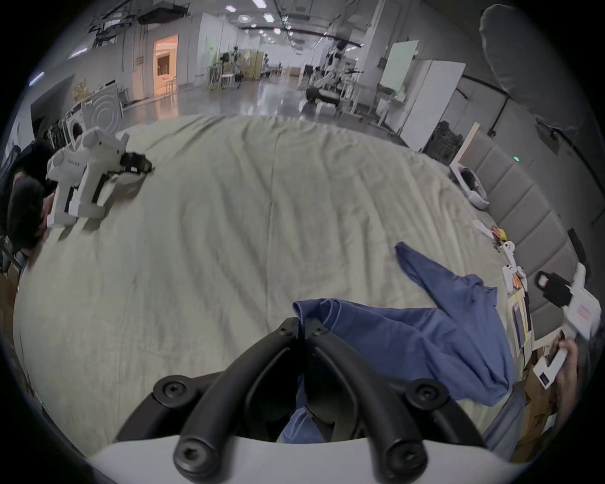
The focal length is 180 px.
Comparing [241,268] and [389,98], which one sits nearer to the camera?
[241,268]

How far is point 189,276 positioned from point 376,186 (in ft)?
1.442

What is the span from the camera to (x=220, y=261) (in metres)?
0.222

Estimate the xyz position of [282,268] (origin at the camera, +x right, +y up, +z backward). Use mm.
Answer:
(-26, -35, -235)

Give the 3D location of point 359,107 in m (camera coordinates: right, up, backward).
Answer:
(1.421, 3.382, -3.490)

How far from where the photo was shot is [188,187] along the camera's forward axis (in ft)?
0.959

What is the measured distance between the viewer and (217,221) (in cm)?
25.9

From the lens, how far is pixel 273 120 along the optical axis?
1.931 feet

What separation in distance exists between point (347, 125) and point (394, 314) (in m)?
3.046

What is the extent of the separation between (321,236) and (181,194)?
0.884 ft

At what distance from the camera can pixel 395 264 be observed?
0.278 meters

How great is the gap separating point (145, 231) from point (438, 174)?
3.412ft

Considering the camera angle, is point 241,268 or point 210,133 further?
point 210,133

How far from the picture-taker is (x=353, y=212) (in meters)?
0.332

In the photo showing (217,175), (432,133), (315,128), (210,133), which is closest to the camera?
(217,175)

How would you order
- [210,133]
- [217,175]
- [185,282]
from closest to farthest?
1. [185,282]
2. [217,175]
3. [210,133]

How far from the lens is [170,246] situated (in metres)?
0.217

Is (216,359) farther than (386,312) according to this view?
No

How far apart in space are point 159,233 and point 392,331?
1.185ft

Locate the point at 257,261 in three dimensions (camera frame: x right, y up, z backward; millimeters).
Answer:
(-59, -25, -234)

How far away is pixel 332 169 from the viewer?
1.372 ft

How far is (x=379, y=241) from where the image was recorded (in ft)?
0.985

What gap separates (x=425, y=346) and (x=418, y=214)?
32.8cm
